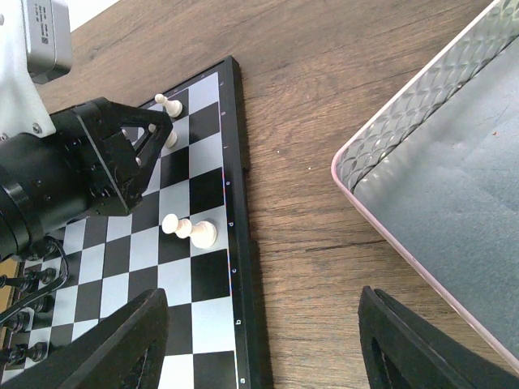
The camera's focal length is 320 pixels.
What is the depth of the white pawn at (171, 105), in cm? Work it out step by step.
True span ≈ 2.3 cm
Edge pixels: (160, 94), (179, 113)
Span in pixels = √((179 - 160)² + (113 - 94)²) = 27 px
Distance = focal length × true span / span in pixels = 320 × 2.3 / 27 = 27.3 cm
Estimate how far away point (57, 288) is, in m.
0.291
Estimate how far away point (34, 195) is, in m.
0.160
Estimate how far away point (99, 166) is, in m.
0.174
